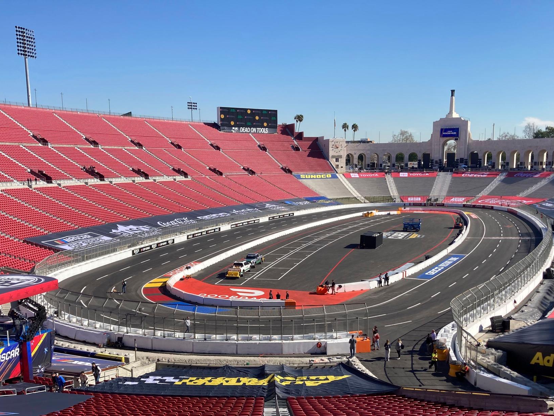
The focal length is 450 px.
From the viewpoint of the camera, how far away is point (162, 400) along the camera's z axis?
15.3 meters

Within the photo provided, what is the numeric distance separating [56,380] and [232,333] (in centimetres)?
978

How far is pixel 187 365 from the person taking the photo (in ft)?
72.7

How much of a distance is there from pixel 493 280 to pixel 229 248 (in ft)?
96.9

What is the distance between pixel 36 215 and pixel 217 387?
40.8 meters

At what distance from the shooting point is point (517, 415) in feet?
43.0

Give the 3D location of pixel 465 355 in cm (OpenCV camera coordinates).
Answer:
(904, 705, 2149)

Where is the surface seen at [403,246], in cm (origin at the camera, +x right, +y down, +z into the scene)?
(1479, 453, 5219)

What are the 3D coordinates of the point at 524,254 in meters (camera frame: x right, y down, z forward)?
(24.87, 4.68, 44.93)

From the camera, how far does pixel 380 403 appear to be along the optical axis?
1533 cm

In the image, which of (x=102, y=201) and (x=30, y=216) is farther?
(x=102, y=201)

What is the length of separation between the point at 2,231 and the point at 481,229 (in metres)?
58.1

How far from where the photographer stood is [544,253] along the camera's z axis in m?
36.8

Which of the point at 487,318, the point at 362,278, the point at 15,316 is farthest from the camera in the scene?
the point at 362,278

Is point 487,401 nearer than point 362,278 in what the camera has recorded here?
Yes

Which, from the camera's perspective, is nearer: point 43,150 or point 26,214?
point 26,214

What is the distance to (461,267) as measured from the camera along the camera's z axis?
4171 cm

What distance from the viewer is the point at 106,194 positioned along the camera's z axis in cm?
6232

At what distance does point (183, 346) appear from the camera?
24693 mm

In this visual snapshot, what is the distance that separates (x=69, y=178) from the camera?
2426 inches

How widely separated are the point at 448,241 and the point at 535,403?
142ft

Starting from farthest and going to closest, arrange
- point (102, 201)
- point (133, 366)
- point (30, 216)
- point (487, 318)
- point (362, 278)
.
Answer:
point (102, 201), point (30, 216), point (362, 278), point (487, 318), point (133, 366)

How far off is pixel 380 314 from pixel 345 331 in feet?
17.9
